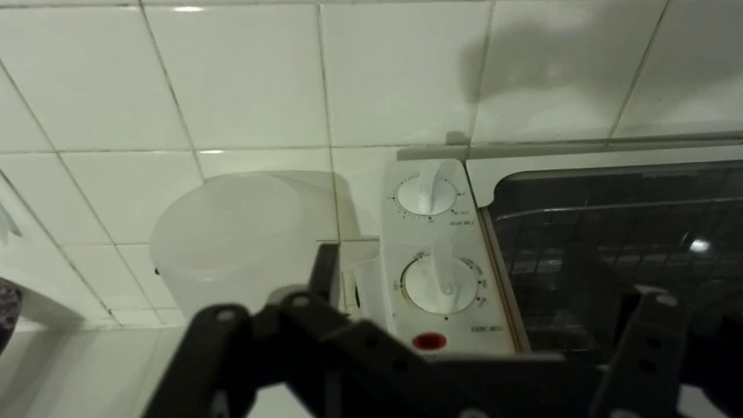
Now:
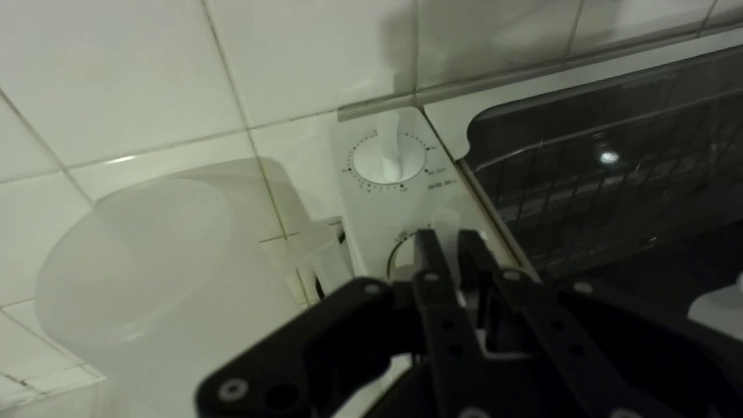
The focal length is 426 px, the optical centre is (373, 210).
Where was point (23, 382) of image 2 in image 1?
[110, 311]
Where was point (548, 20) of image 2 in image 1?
[594, 107]
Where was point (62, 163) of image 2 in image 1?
[193, 145]
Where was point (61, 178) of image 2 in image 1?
[189, 156]
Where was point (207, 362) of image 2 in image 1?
hidden
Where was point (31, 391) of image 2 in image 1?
[112, 320]
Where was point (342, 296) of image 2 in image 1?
on the gripper
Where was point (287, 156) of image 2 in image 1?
[355, 175]
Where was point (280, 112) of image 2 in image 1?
[357, 140]
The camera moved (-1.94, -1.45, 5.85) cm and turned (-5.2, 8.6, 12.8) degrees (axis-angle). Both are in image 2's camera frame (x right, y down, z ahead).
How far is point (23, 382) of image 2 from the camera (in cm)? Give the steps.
Same point in image 1: (110, 311)
Lens distortion: small
Without the rotation = (110, 311) rotated by (5.2, -8.6, -12.8) degrees = (49, 347)
Parallax in y = 347 - 382 = -35 px
Pixels from centre = 347 - 210 = 137 px
Depth = (focal length * move down - pixels from centre * move ahead) / parallax = (426 * (-1.45) - 137 * 5.85) / (-35) = (-617.7 - 801.45) / (-35) = -1419.15 / (-35) = 40.5 cm
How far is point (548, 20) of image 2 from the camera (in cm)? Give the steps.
Same point in image 1: (594, 107)
Lens distortion: small
Without the rotation = (594, 107) rotated by (5.2, -8.6, -12.8) degrees = (493, 34)
Parallax in x = 493 - 548 = -55 px
Pixels from centre = 493 - 373 = 120 px
Depth = (focal length * move right - pixels from centre * move ahead) / parallax = (426 * (-1.94) - 120 * 5.85) / (-55) = (-826.44 - 702) / (-55) = -1528.44 / (-55) = 27.8 cm
